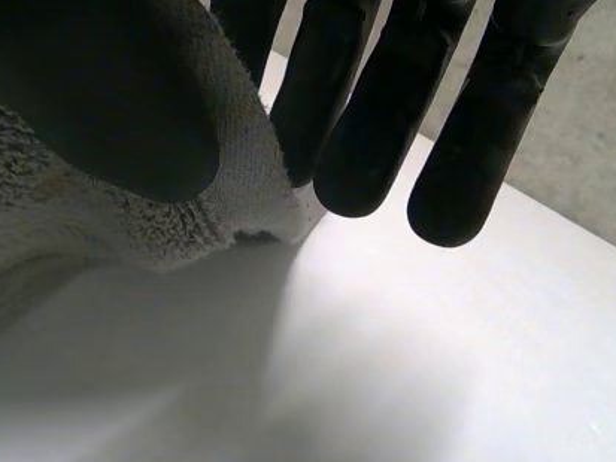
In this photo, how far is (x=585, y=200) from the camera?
614 millimetres

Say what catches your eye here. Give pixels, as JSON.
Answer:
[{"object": "table", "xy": [393, 444]}]

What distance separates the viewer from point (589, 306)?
1.560ft

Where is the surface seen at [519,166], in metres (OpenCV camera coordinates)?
(0.223, -0.069, 0.637)

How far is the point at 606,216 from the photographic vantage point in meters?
0.608

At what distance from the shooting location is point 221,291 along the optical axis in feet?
1.056

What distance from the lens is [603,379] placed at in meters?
0.404

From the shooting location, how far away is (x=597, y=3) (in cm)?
57.0

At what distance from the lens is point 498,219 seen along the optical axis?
0.547m

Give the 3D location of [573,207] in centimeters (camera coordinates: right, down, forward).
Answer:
(27.2, -2.4, 62.1)

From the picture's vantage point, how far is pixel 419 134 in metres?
0.673
